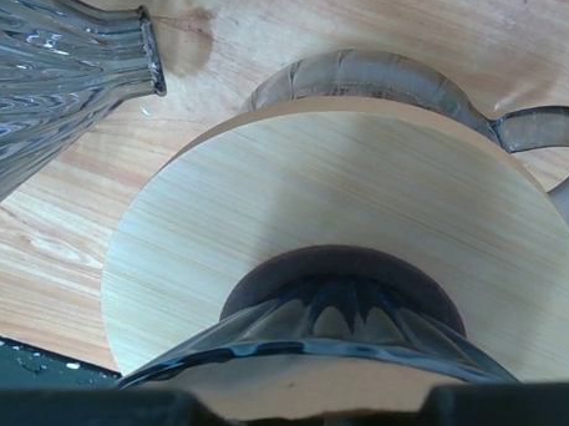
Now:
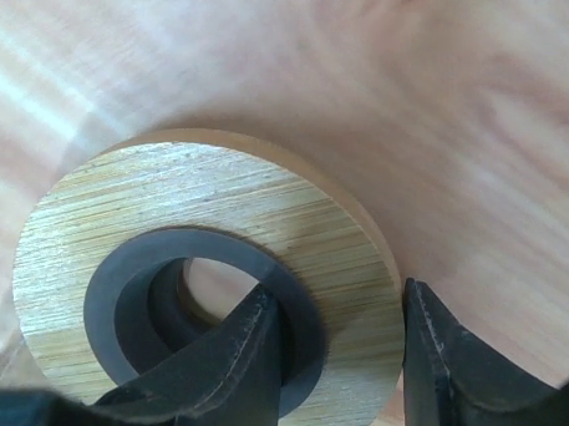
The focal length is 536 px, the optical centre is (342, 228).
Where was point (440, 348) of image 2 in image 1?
on the gripper
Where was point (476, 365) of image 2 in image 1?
on the gripper
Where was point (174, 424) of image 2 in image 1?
on the gripper
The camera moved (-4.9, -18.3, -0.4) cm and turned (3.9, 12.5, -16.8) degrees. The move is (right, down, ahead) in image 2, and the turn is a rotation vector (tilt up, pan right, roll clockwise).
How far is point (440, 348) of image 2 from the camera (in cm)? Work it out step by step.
Match in image 1: it moves with the camera, so can't triangulate
Depth by eye ≈ 9.4 cm
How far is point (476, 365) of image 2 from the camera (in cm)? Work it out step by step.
Match in image 1: it moves with the camera, so can't triangulate
Depth by eye ≈ 8.6 cm
